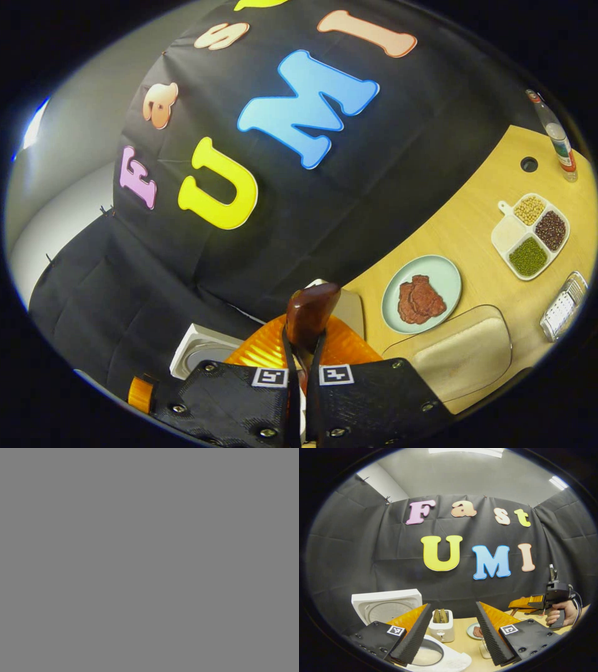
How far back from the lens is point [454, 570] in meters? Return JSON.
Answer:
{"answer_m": 0.831}
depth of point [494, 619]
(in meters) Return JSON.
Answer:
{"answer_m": 0.085}
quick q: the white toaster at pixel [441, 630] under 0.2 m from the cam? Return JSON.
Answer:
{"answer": false}
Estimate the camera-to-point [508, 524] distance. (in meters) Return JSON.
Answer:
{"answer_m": 0.837}
